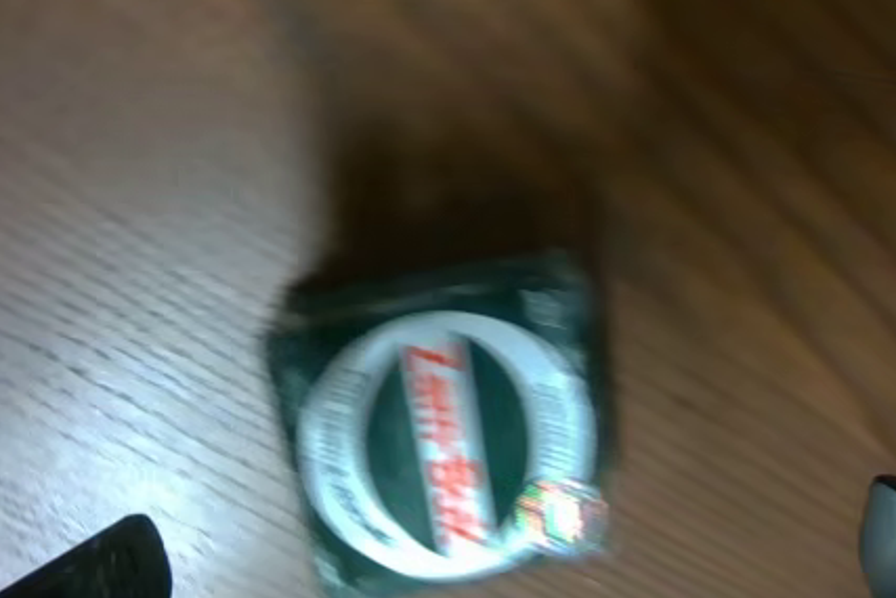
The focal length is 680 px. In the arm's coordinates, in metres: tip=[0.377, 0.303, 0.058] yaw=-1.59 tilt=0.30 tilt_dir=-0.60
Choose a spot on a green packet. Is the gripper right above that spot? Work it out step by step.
Green packet: at (441, 366)
Going straight down, the gripper lands at: (461, 459)
Error right in the image ≈ -0.003 m
Error up in the image ≈ 0.019 m
Image right, in the arm's axes = (cos(yaw), sin(yaw)) = (cos(-1.59), sin(-1.59)) = (-0.019, -1.000)
Image up, in the arm's axes = (-sin(yaw), cos(yaw)) = (1.000, -0.019)
Move = error right * image right + error up * image up = -0.003 * (-0.019, -1.000) + 0.019 * (1.000, -0.019) = (0.019, 0.003) m
New position = tip + move = (0.377, 0.303) + (0.019, 0.003) = (0.396, 0.306) m
Distance to move = sqrt(0.019^2 + 0.003^2) = 0.019 m
Lined up (within 0.02 m)? 0.019 < 0.02, so yes
